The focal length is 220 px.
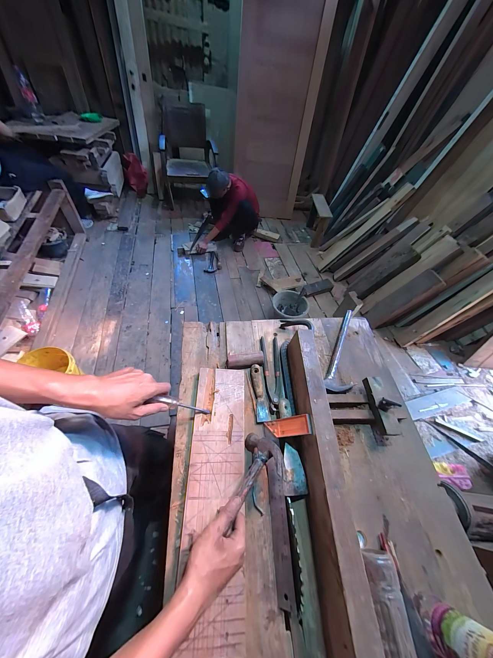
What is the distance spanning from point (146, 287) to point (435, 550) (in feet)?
6.628

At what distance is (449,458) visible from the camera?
3.911ft

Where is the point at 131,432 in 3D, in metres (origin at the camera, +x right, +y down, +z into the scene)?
(-0.332, 0.300, 0.622)

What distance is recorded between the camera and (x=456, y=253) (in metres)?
1.439

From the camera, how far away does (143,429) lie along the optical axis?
683 millimetres

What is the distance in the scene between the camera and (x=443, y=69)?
5.322 feet

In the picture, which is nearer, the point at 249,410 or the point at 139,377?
the point at 139,377

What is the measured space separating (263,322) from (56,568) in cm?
61.9

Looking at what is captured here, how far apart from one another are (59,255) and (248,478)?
7.722ft

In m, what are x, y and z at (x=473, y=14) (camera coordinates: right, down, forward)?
(1.532, -2.120, 1.454)

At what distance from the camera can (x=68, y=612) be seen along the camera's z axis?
263mm

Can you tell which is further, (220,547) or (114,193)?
(114,193)

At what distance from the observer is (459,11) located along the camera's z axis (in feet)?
4.780

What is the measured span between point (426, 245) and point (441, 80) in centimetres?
131.5

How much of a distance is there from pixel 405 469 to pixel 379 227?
1.985m

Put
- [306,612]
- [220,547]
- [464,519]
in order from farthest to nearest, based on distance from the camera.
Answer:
[464,519] → [306,612] → [220,547]

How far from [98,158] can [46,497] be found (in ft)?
8.925

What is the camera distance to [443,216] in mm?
1624

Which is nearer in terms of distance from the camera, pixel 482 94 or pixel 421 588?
pixel 421 588

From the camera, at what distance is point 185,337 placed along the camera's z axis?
0.651 meters

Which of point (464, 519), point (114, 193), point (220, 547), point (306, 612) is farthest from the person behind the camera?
point (114, 193)

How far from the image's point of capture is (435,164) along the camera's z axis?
1603 millimetres

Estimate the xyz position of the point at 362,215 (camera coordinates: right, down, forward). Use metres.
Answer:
(1.103, -1.074, 2.048)
